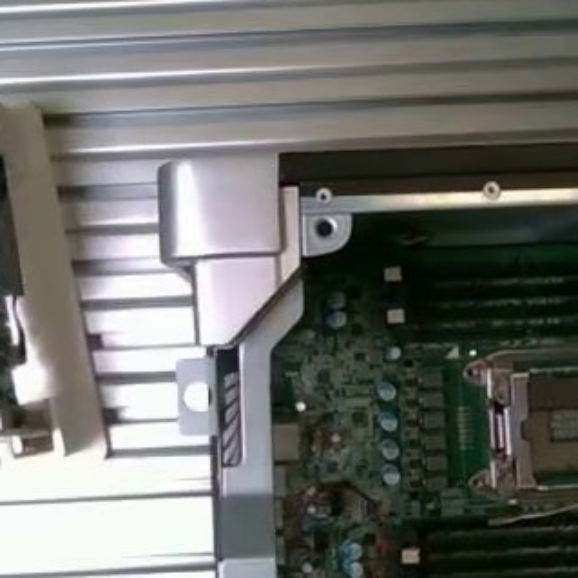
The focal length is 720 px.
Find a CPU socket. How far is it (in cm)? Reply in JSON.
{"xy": [568, 408], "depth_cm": 36.0}
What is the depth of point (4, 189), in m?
0.344
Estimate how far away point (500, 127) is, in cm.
38.4
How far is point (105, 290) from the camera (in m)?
0.381
